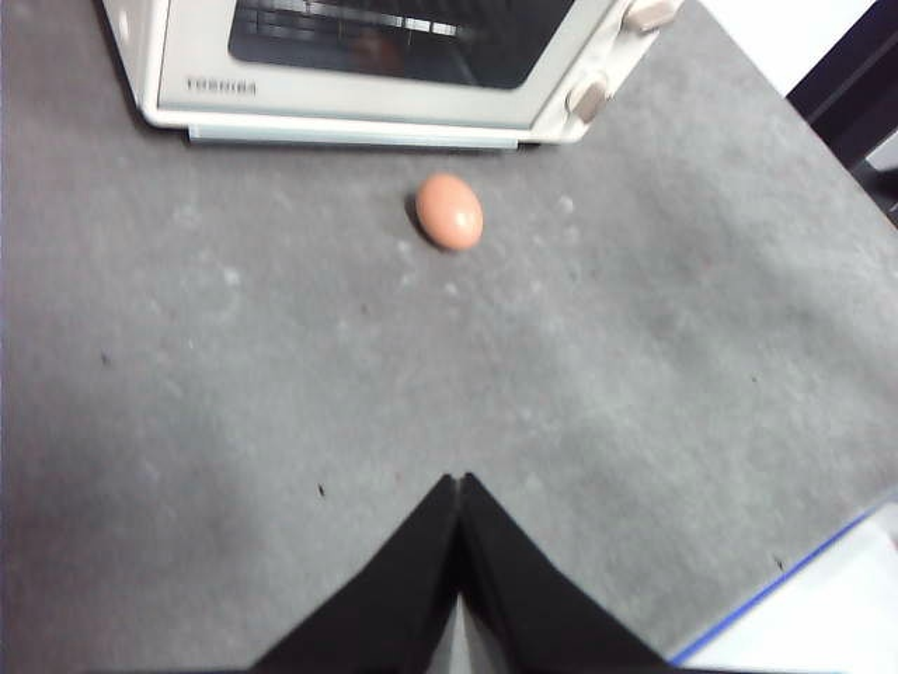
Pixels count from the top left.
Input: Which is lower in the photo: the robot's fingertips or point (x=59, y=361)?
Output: the robot's fingertips
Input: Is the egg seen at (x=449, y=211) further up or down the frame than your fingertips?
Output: up
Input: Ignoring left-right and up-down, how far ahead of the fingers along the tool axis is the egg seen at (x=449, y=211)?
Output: 34.5 centimeters
